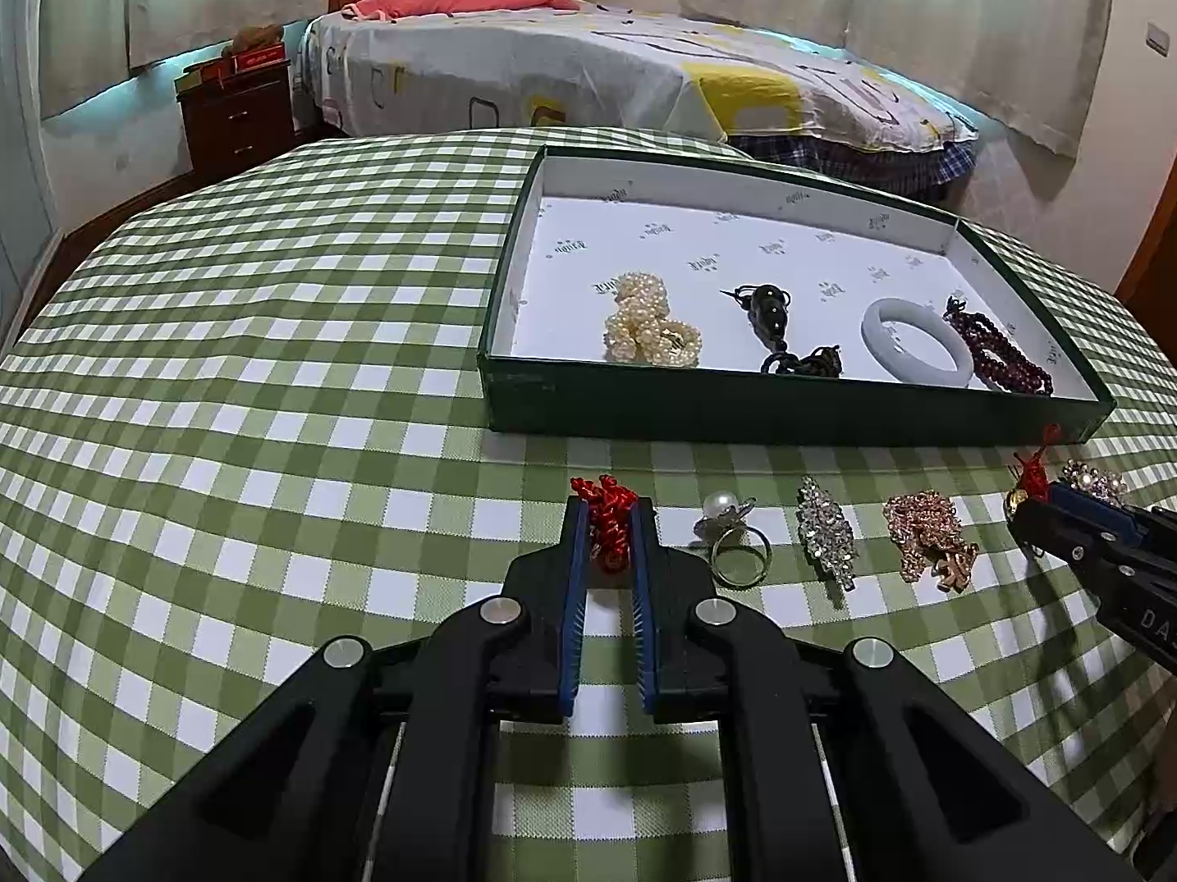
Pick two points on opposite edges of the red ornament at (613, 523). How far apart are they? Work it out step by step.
True size ≈ 2.6 cm
Endpoints: (600, 476), (626, 569)
Size in the image = sqrt((626 - 600)^2 + (569 - 476)^2) = 97 px
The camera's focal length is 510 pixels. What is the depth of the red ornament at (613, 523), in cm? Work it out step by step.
Depth = focal length * true size / size in the image = 510 * 2.6 / 97 = 13.7 cm
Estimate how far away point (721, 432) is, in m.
0.176
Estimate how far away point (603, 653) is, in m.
0.123
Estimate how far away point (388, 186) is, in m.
0.321
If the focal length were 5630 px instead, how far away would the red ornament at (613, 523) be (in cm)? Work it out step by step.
Depth = focal length * true size / size in the image = 5630 * 2.6 / 97 = 150.9 cm
